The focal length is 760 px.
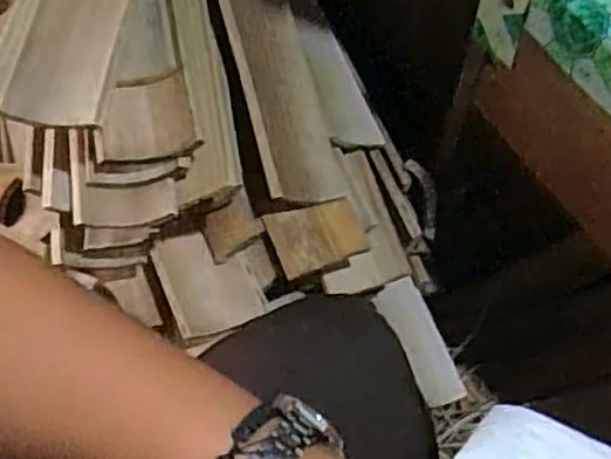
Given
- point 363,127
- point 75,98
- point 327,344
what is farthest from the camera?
point 363,127

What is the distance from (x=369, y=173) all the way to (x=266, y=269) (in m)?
0.127

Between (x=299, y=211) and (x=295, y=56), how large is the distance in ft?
0.449

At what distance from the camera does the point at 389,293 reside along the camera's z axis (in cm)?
69.2

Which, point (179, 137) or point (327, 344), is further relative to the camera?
point (327, 344)

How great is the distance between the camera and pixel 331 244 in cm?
58.0

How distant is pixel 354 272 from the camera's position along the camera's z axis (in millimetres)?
637

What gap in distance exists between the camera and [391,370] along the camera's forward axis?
600 millimetres

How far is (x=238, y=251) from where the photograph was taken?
612 mm

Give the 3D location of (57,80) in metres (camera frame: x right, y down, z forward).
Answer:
(-0.159, -0.096, 0.491)

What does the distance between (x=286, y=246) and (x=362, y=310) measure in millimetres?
77

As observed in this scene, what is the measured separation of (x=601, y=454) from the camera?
0.475 meters

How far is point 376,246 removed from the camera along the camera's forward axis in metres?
0.634

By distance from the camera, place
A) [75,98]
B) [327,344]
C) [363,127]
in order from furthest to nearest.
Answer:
[363,127], [327,344], [75,98]

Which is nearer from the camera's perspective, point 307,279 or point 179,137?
point 179,137

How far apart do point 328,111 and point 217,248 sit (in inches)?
5.95

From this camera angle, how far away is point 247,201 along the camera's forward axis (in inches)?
23.81

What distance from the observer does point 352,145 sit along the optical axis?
2.148ft

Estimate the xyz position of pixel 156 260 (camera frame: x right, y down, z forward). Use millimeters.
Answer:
(-120, 25, 609)

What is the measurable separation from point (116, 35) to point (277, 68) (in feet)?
0.536

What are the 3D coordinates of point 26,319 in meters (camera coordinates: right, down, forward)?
(-0.103, 0.033, 0.281)

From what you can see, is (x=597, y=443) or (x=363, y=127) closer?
(x=597, y=443)

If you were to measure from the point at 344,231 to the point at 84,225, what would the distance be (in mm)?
192
